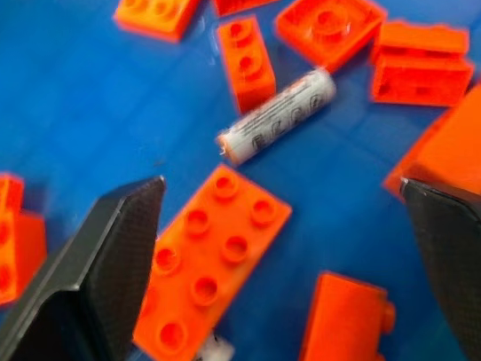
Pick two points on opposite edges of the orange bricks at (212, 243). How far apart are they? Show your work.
Real span: about 6.3 cm
Edge pixels: (141, 348), (254, 183)
Span in the image = sqrt((254 - 141)^2 + (348 - 183)^2) = 200 px
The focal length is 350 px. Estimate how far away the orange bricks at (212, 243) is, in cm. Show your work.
Distance from the camera = focal length * real span / span in the image = 350 * 6.3 / 200 = 11.0 cm
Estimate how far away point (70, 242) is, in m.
0.066
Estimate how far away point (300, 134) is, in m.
0.143
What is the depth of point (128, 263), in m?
0.073
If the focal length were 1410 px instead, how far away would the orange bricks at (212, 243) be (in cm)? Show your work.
Distance from the camera = focal length * real span / span in the image = 1410 * 6.3 / 200 = 44.4 cm
